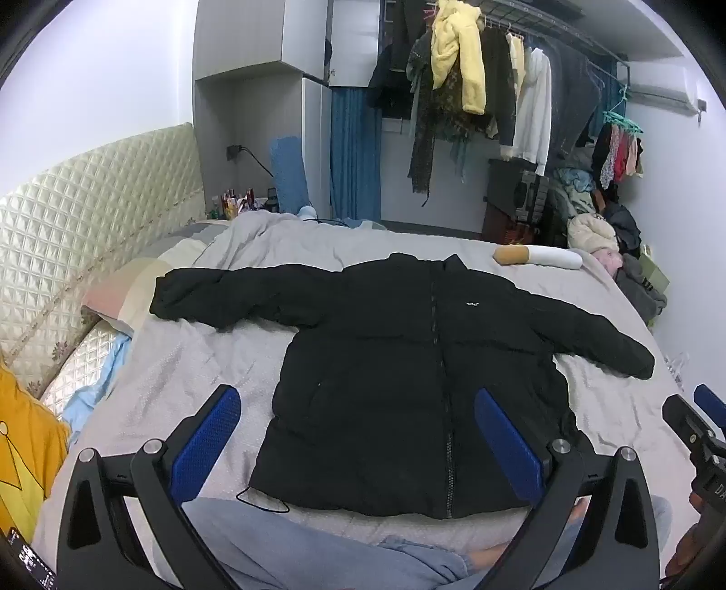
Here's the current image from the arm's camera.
Query: What's the camera's distance to the spot at pixel x=255, y=444?
[A] 0.39 metres
[B] 0.20 metres
Result: [A] 0.39 metres
Query: What's the camera's distance to the bed located at x=191, y=363?
[A] 0.49 metres
[B] 0.28 metres
Result: [A] 0.49 metres
Query: What's the camera's distance to the spot at pixel x=340, y=168?
[A] 2.13 metres
[B] 4.24 metres
[C] 1.07 metres
[D] 0.54 metres
Result: [A] 2.13 metres
Query: What's the camera's distance to the spot at pixel x=245, y=86?
[A] 0.68 metres
[B] 1.15 metres
[C] 1.95 metres
[D] 3.32 metres
Result: [B] 1.15 metres
Query: What's the camera's distance to the spot at pixel x=285, y=87?
[A] 1.16 metres
[B] 0.59 metres
Result: [A] 1.16 metres
